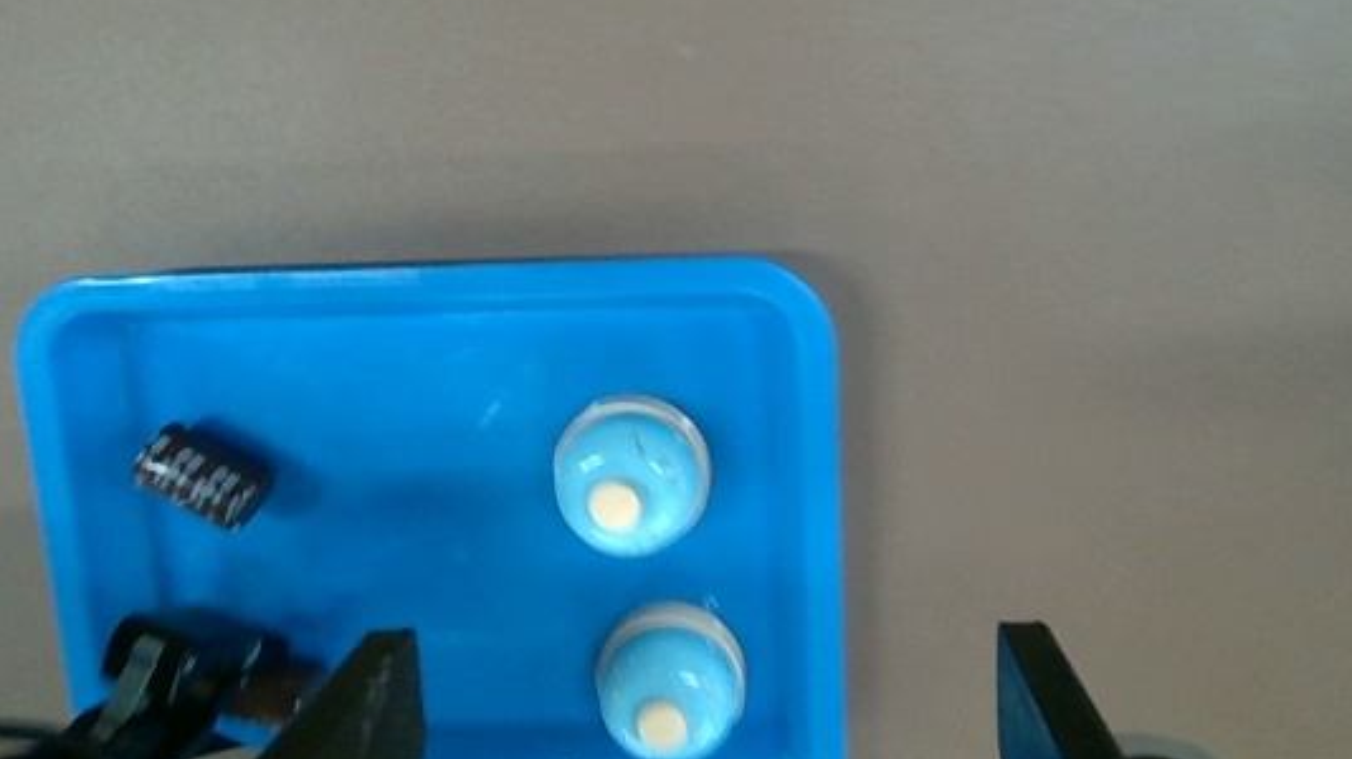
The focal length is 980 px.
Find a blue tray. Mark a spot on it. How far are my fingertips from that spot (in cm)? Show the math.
Where the fingertips would meet: pixel (708, 643), depth: about 16.4 cm
Blue tray: pixel (408, 395), depth: about 41.5 cm
Ahead = object depth - fingertip depth = 41.5 - 16.4 = 25.1 cm
Right of the fingertips: about -14.4 cm
Down from the fingertips: about -1.4 cm
Distance = sqrt(ahead^2 + right^2 + down^2) = sqrt(25.1^2 + (-14.4)^2 + (-1.4)^2) = 29.0 cm
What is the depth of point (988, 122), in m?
0.39
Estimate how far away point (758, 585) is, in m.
0.42
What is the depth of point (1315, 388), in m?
0.40
